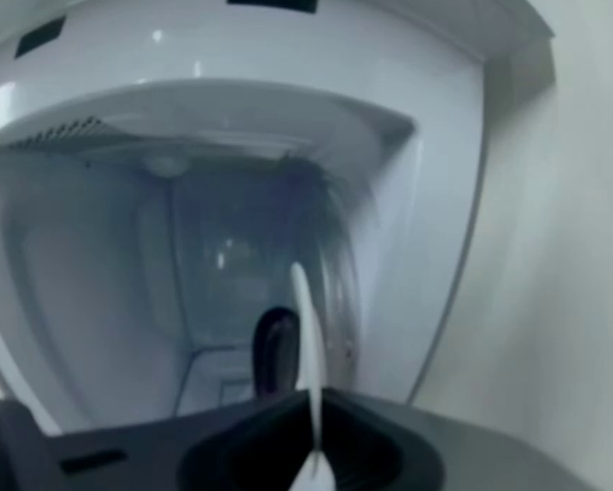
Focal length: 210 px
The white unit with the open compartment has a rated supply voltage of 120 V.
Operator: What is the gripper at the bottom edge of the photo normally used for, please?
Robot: Grasping and holding objects
Operator: Compute the depth of the point at (407, 242) in camera coordinates. (Unit: inches) A rough figure will do. Tell me briefly.
Robot: Somewhere near 3 inches.
Operator: In terms of distance from the camera, by what margin does the point at (167, 198) exceed the point at (396, 386)? (Unit: inches) A rough figure will do. Tell me briefly.
Robot: Around 6 inches, I think.
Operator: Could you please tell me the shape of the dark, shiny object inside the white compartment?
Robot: Elongated oval
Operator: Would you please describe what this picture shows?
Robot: A gripper is in front of an open white compartment with a small dark, rounded object inside, beside a pale wall-like surface.
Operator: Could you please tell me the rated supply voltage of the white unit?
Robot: 120 V
Operator: please estimate depth for the point at (418, 199)
(Unit: inches) A rough figure will do. Tell me briefly.
Robot: Depth: 3 inches.
